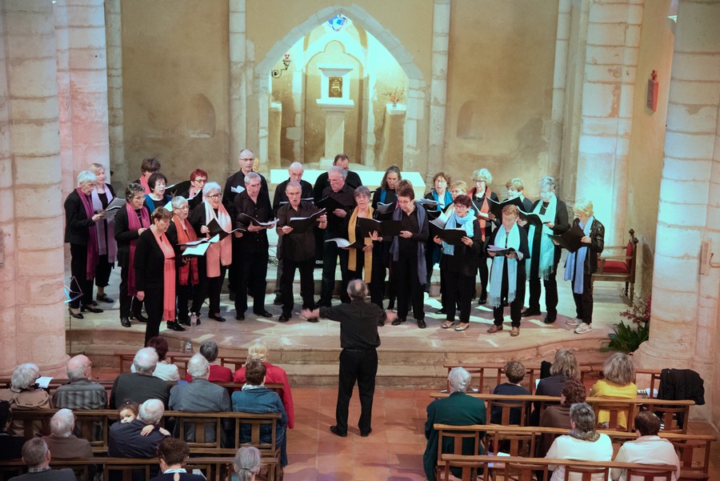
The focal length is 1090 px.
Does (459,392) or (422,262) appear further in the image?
(422,262)

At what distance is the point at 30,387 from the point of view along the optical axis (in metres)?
7.90

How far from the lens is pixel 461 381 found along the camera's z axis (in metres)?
7.95

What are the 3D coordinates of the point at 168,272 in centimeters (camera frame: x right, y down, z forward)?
(-181, 30, 1030)

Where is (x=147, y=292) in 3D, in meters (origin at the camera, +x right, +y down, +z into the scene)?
(-1.99, 0.49, 10.19)

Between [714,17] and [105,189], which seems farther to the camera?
[105,189]

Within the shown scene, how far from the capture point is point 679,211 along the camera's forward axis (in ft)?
32.1

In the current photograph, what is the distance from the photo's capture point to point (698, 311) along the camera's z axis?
9930 mm

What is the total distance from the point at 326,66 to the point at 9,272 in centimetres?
922

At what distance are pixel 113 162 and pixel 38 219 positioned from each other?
583 cm

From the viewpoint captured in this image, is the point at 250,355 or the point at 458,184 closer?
the point at 250,355

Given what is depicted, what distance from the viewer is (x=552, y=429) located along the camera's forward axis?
7562mm

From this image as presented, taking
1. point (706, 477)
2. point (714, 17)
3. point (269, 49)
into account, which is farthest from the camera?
point (269, 49)

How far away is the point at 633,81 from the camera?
13156 mm

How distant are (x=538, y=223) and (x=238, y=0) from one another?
20.2 ft

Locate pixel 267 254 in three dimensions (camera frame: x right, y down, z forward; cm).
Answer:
(-95, 15, 1120)

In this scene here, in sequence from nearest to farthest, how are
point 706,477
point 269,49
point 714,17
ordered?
point 706,477 < point 714,17 < point 269,49

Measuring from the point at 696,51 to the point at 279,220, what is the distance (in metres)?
4.26

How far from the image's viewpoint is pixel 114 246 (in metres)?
11.3

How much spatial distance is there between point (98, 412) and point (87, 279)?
151 inches

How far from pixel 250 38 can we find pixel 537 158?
4.43 meters

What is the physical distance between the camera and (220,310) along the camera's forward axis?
11648 millimetres

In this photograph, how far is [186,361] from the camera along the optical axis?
9.09m
